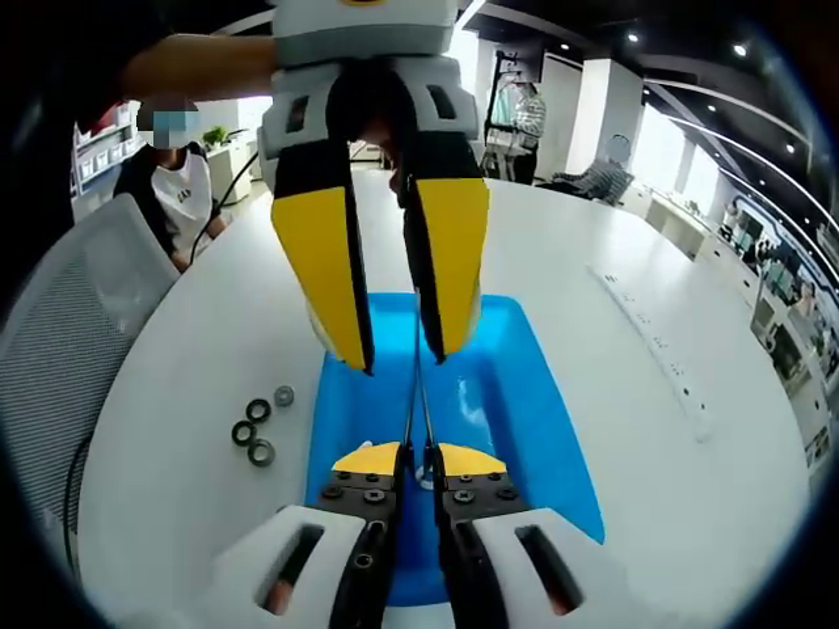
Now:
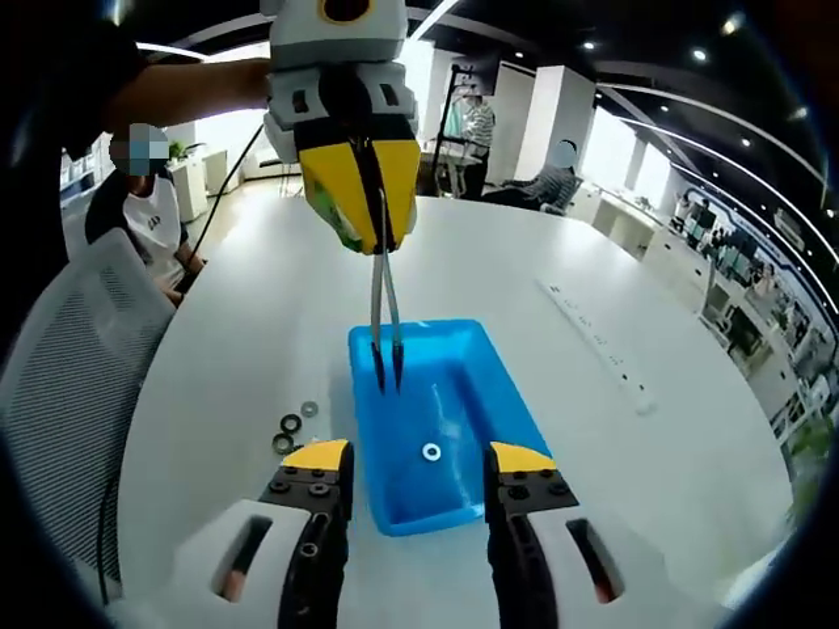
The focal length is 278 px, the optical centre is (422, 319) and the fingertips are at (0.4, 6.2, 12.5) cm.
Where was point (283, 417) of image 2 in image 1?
[251, 403]
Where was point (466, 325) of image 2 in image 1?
[502, 306]
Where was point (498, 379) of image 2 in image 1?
[539, 381]
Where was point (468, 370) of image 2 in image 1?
[499, 365]
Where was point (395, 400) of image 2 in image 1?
[402, 391]
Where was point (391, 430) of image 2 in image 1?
[389, 426]
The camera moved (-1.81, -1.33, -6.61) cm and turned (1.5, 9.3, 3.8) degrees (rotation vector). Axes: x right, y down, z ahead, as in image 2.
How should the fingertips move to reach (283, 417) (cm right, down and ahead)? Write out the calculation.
Same point in image 1: (251, 403)
Lens distortion: noticeable, but triangulation still works here
With the camera's turn undone = (251, 403) rotated by (-1.5, -9.3, -3.8) degrees = (187, 436)
Disparity in x = 187 - 283 = -96 px
Pixels from centre = 187 - 422 = -235 px
Depth = (focal length · move right - pixels from centre · move ahead) / disparity = (278 · (-1.81) - (-235) · (-6.61)) / (-96) = (-503.18 - 1553.35) / (-96) = -2056.53 / (-96) = 21.4 cm
Right of the camera ≈ -12.3 cm
Down from the camera ≈ 8.7 cm
Offset = (right, down, depth) - fingertips = (-12.3, 8.7, 21.4) - (0.4, 6.2, 12.5) = (-12.7, 2.5, 8.9) cm
Is that point where the fingertips would close? no
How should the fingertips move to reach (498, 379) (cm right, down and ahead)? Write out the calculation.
Same point in image 1: (539, 381)
Lens distortion: small
With the camera's turn undone = (539, 381) rotated by (-1.5, -9.3, -3.8) degrees = (493, 379)
Disparity in x = 493 - 498 = -5 px, too small to triangulate
Depth by eye ≈ 21.9 cm
Right of the camera ≈ 6.3 cm
Down from the camera ≈ 4.9 cm
Offset = (right, down, depth) - fingertips = (6.3, 4.9, 21.9) - (0.4, 6.2, 12.5) = (5.9, -1.3, 9.4) cm
Is that point where the fingertips would close? no
